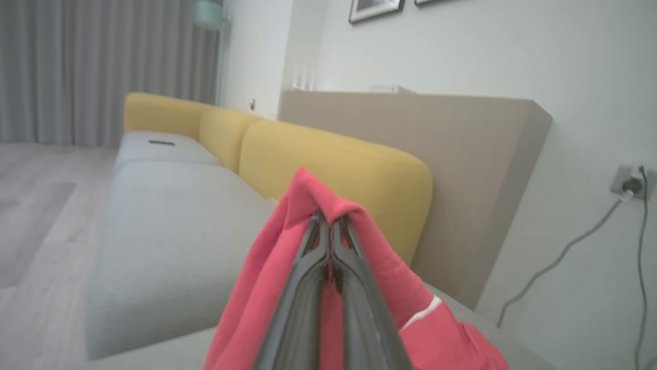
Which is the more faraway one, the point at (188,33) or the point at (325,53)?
point at (188,33)

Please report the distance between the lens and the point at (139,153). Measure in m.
1.39

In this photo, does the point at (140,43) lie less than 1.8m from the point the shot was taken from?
No

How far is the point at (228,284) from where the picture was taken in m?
0.56

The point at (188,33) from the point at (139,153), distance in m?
2.37

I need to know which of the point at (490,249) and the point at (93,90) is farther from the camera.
point at (93,90)

